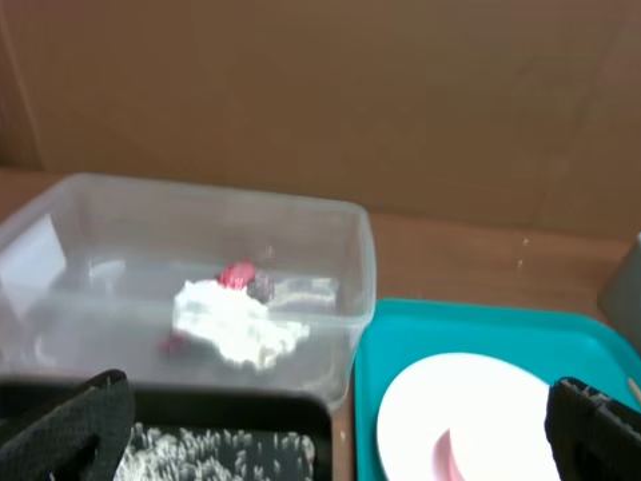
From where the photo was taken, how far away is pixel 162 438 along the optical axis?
33.6 cm

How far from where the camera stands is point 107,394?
0.088 meters

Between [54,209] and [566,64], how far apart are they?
0.623 metres

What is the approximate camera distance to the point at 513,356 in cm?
44.3

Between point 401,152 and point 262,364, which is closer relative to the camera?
point 262,364

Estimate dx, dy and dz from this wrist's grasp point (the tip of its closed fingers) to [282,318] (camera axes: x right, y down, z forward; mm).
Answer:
(-31, 23, 224)

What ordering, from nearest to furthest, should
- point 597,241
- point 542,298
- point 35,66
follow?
1. point 542,298
2. point 35,66
3. point 597,241

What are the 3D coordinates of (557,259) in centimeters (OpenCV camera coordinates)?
(34.8, 2.8, 61.7)

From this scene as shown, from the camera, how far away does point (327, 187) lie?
2.208 feet

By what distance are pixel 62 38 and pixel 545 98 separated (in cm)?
65.6

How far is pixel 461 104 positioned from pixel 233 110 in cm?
31.9

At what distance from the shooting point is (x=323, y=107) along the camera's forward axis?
0.607 meters

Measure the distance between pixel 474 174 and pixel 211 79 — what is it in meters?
0.401

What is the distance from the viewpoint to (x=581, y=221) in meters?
0.664

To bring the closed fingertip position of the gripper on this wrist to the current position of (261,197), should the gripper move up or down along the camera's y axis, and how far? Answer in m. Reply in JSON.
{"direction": "up", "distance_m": 0.080}

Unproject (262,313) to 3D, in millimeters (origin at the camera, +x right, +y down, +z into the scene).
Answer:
(-42, 53, 321)

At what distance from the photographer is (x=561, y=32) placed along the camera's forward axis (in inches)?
20.73

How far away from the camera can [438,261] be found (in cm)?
58.5

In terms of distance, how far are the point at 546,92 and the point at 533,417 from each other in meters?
0.423

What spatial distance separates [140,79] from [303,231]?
0.343 meters

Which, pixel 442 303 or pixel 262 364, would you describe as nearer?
pixel 262 364

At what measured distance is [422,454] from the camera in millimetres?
335

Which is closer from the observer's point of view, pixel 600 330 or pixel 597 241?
pixel 600 330

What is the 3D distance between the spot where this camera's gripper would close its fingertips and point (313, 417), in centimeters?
26.4

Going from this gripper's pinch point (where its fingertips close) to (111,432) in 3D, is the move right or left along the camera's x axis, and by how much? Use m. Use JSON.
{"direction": "left", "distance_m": 0.046}

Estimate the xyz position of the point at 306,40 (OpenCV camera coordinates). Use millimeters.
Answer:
(-18, -259, 562)

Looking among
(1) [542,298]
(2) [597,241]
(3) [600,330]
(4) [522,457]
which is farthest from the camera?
(2) [597,241]
